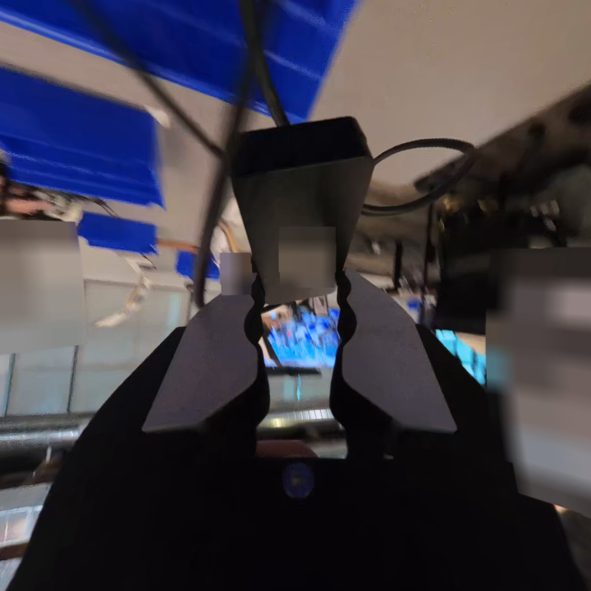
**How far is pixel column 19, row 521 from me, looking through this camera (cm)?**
About 219.0 cm

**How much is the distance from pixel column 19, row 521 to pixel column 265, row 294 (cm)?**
About 353.5 cm

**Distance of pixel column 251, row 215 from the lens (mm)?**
About 85 mm

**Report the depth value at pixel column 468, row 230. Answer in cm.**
About 149.4 cm

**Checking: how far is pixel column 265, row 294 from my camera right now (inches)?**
About 5.1 in

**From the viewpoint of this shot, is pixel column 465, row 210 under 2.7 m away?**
Yes

